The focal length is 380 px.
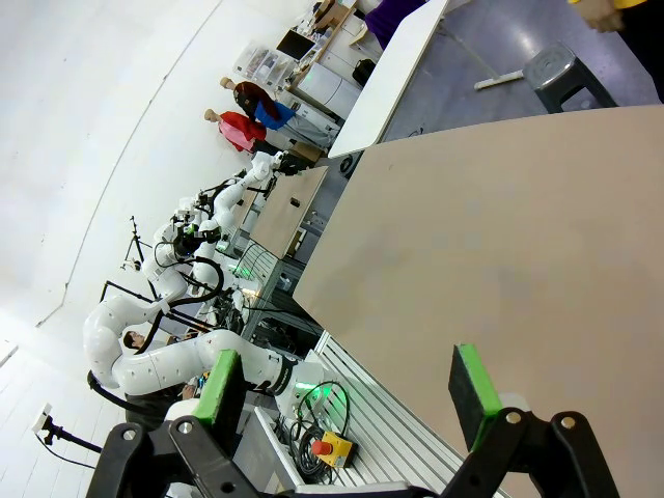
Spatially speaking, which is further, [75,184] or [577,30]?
[75,184]

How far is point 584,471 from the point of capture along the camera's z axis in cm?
6.5

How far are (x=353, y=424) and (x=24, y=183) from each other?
493.6cm

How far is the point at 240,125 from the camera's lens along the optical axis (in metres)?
4.509

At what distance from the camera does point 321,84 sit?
160.41 inches

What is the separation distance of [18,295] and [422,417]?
523.7cm

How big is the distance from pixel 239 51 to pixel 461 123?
3.424 metres

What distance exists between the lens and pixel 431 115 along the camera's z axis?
9.297 feet

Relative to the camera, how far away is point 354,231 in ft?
3.556

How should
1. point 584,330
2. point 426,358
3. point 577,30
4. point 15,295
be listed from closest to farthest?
point 584,330, point 426,358, point 577,30, point 15,295

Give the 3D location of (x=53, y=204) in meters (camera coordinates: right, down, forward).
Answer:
(-3.522, -0.617, 3.789)

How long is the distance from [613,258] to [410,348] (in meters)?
0.392

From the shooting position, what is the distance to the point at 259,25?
4425mm

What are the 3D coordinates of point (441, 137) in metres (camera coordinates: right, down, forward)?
(0.272, -0.295, 0.900)

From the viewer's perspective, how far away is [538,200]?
0.552m

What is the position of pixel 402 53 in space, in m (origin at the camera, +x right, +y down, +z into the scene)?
(0.368, -1.086, 1.826)

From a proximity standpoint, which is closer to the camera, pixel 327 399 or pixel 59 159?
pixel 327 399

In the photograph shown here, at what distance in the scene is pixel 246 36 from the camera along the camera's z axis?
4.397 meters

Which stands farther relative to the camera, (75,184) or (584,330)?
(75,184)

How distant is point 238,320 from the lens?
7.019 feet

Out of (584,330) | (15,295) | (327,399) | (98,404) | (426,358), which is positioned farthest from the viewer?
(15,295)

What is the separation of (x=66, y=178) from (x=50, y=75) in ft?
4.615

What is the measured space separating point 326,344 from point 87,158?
431.3 centimetres
